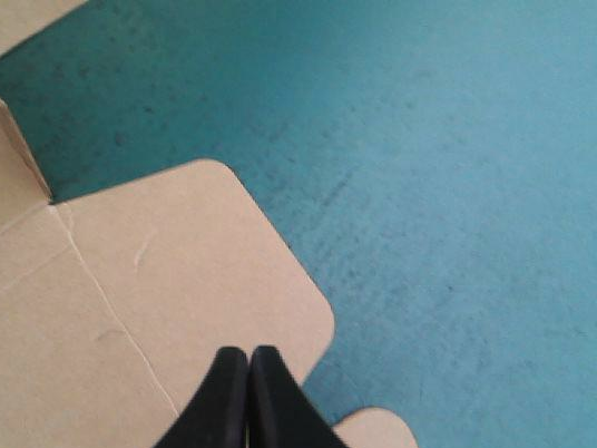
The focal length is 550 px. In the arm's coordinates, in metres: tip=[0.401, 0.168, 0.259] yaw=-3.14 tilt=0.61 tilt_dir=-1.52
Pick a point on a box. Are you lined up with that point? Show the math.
Box: at (186, 269)
Spot straight below the gripper: (250, 382)
Gap right in the image ≈ -0.037 m
Gap up in the image ≈ 0.061 m
Image right, in the arm's axes = (cos(yaw), sin(yaw)) = (cos(-3.14), sin(-3.14)) = (-1.000, -0.002)
Image up, in the arm's axes = (-sin(yaw), cos(yaw)) = (0.002, -1.000)
Move = gap right * image right + gap up * image up = -0.037 * (-1.000, -0.002) + 0.061 * (0.002, -1.000) = (0.037, -0.061) m
Goal = tip + move = (0.401, 0.168) + (0.037, -0.061) = (0.438, 0.107) m
Distance to move = sqrt(0.037^2 + (-0.061)^2) = 0.071 m
Lined up (within 0.02 m)? 0.071 >= 0.02, so no
